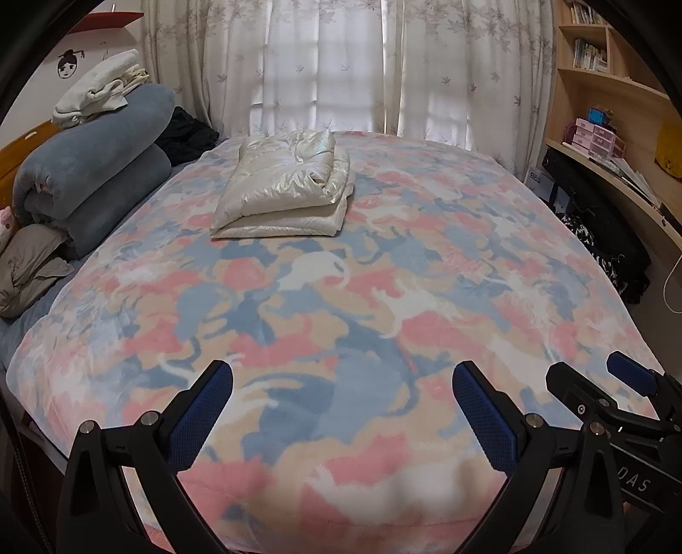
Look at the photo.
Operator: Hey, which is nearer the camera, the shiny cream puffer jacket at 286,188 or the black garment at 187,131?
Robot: The shiny cream puffer jacket.
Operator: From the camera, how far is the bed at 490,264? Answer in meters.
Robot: 0.46 meters.
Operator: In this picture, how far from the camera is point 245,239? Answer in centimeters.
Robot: 51 centimeters.
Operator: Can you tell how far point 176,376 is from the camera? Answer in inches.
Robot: 11 inches.
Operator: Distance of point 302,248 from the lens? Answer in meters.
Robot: 0.49 meters.
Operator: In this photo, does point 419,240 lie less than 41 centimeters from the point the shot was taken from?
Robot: No.
